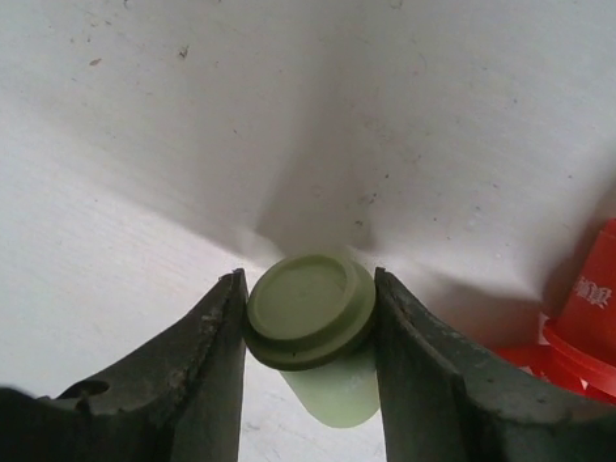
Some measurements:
Input: In the actual world, the spot at (407, 212) is how far from the spot at (29, 85), in mm?
Output: 114 millimeters
Input: How far from the camera would you say the spot at (505, 368) is, in mm?
Output: 82 millimeters
Input: Looking at this photo, what's the depth of the spot at (174, 70), in mm?
Output: 135 millimeters
Input: Please determine how far apart the spot at (174, 70) and the spot at (505, 368) are. [mm]
Output: 107 millimeters
Input: What's the depth of the spot at (330, 233) in this frame, in mm?
Output: 155 millimeters
